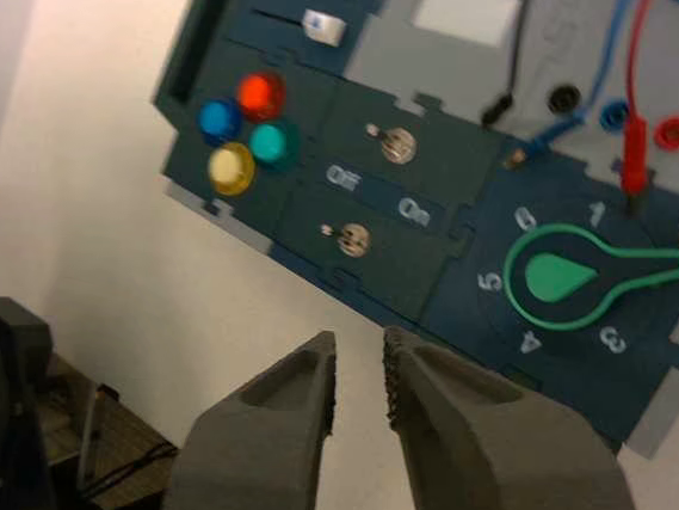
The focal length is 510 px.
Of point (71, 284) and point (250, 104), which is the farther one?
point (71, 284)

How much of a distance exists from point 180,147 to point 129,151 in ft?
0.62

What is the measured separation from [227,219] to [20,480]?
0.862ft

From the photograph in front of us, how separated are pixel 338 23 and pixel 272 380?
23.3cm

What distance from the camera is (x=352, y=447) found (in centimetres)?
35.5

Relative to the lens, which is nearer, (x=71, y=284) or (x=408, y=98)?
(x=408, y=98)

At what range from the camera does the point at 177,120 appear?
1.126 ft

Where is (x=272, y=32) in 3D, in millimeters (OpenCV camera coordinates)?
(-41, -136, 308)

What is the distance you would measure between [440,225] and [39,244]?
501mm

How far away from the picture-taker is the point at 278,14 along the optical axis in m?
0.31

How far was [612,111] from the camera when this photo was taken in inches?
8.38

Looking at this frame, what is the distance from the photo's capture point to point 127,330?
1.581 ft

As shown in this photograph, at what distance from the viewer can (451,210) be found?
24.5 cm

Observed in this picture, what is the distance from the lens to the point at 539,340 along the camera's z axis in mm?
221

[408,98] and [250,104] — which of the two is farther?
[250,104]

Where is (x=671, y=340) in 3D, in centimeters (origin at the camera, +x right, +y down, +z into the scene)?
(12.9, 3.3, 19.8)

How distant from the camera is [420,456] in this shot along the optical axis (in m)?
0.11

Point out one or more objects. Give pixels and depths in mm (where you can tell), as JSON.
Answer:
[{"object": "blue socket", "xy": [612, 117]}, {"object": "blue plug", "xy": [550, 133], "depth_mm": 207}]
